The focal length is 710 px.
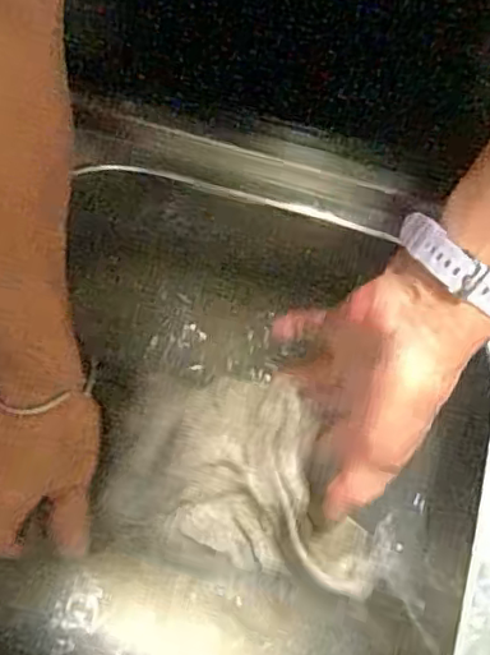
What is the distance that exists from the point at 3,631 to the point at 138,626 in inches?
3.95

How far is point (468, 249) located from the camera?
1.087 feet

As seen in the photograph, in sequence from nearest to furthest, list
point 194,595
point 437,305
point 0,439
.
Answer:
point 437,305 → point 0,439 → point 194,595

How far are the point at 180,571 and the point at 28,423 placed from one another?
0.462 ft

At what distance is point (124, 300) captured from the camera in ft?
1.579

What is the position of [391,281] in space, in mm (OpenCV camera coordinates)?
(73, -23, 359)

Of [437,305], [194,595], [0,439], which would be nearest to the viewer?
[437,305]

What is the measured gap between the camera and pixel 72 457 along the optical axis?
0.427 m

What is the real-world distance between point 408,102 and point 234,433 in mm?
238

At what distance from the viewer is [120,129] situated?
455 mm

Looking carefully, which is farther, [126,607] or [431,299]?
[126,607]

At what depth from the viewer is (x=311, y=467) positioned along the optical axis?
1.470 feet

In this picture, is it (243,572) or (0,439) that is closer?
(0,439)

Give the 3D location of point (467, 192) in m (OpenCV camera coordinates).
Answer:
(0.105, -0.064, 0.338)

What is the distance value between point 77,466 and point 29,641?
11.1 centimetres

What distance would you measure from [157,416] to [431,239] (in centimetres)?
22.0

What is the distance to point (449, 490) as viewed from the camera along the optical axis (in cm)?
45.1

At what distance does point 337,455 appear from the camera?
43.9 cm

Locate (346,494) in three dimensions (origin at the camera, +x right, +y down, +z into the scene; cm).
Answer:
(5.3, 8.8, 38.7)

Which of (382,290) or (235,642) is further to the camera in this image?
(235,642)

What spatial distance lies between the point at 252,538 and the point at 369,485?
0.118 m

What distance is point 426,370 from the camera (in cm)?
34.6

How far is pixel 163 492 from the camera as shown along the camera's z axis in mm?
468
